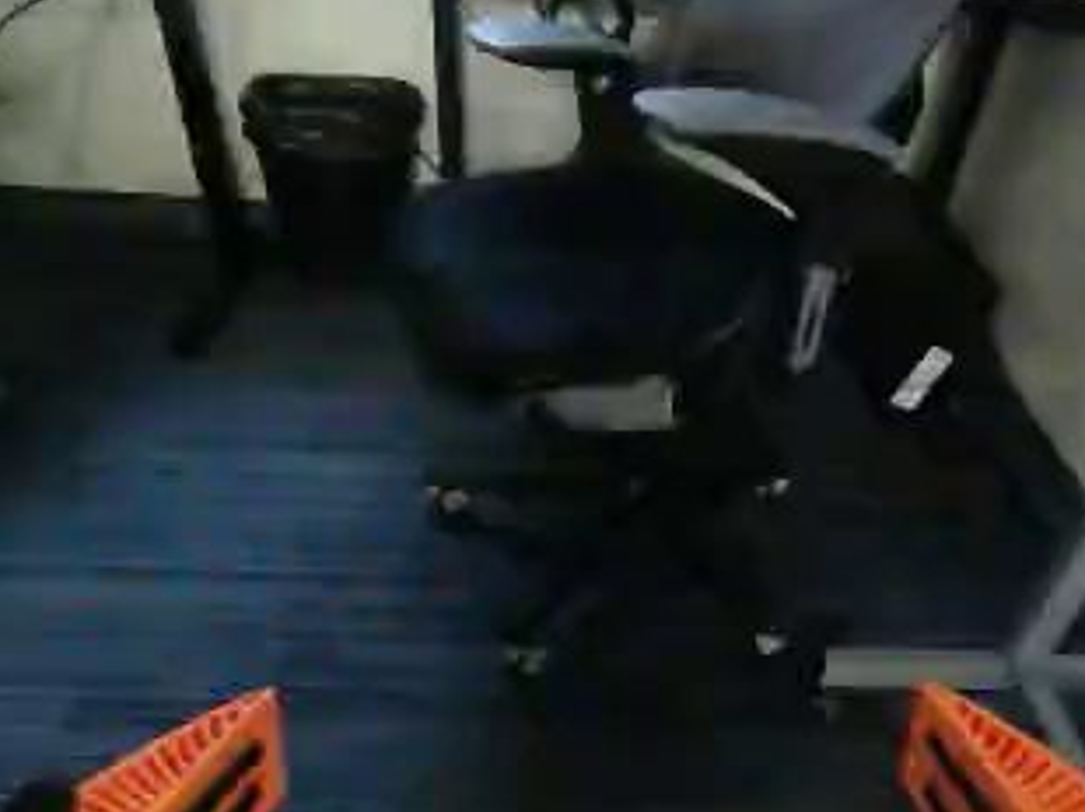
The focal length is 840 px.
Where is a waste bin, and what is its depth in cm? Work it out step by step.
Location: (330, 138)
Edges: (264, 176), (411, 176)
Apparent size = 411 - 264 = 147 px
Physical size ≈ 31.4 cm
Distance from the camera = focal length × physical size / apparent size = 840 × 31.4 / 147 = 179.4 cm
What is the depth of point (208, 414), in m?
1.601
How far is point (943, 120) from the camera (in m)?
1.853
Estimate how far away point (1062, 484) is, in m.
1.500
